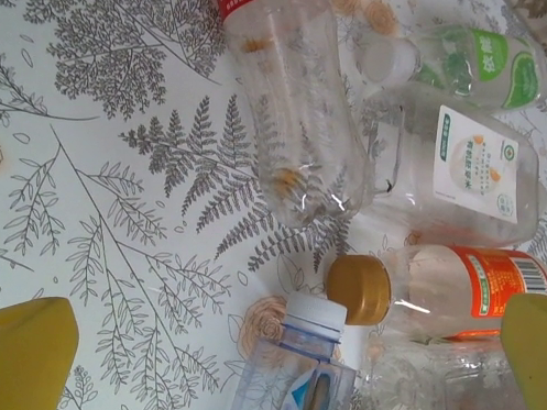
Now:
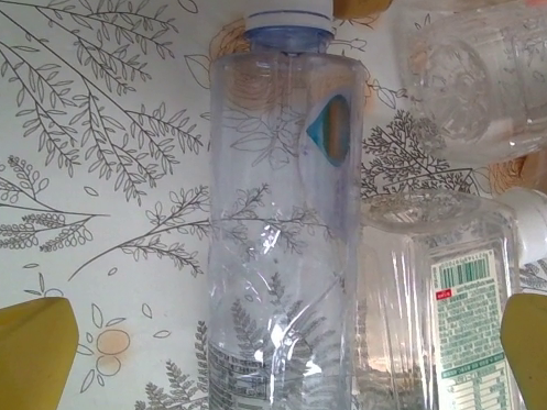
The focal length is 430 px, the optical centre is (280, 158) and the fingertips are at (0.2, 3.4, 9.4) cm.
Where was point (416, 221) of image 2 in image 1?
out of view
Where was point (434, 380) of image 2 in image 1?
out of view
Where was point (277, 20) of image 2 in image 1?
[310, 328]
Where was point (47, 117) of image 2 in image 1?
[119, 339]
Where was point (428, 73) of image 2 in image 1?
[380, 365]
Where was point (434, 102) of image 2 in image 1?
[378, 388]
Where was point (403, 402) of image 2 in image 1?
out of view
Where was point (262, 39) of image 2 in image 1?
[292, 331]
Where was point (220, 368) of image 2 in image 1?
out of view
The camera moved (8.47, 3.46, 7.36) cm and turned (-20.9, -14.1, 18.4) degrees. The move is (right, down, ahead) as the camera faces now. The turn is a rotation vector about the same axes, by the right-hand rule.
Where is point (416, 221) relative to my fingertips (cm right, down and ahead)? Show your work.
Match in image 1: out of view, so can't triangulate
Depth ≈ 16.3 cm
Right of the camera = (x − centre x) × depth ÷ focal length = (416 − 280) × 16.3 ÷ 430 = 5.2 cm
Down from the camera = (y − centre y) × depth ÷ focal length = (221 − 158) × 16.3 ÷ 430 = 2.4 cm
From the fingertips = (right, down, depth) − fingertips = (5.2, 2.4, 16.3) − (0.2, 3.4, 9.4) = (5.0, -1.0, 6.9) cm
Between the fingers? no
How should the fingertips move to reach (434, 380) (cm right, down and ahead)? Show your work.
Match in image 1: out of view, so can't triangulate
Depth ≈ 14.9 cm
Right of the camera = (x − centre x) × depth ÷ focal length = (434 − 280) × 14.9 ÷ 430 = 5.3 cm
Down from the camera = (y − centre y) × depth ÷ focal length = (380 − 158) × 14.9 ÷ 430 = 7.7 cm
From the fingertips = (right, down, depth) − fingertips = (5.3, 7.7, 14.9) − (0.2, 3.4, 9.4) = (5.1, 4.3, 5.5) cm
Between the fingers? no
